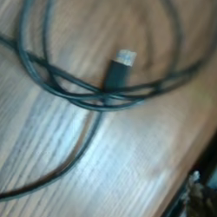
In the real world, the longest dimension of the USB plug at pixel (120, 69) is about 36 millimeters.
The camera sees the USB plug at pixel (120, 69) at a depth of 240 millimeters.
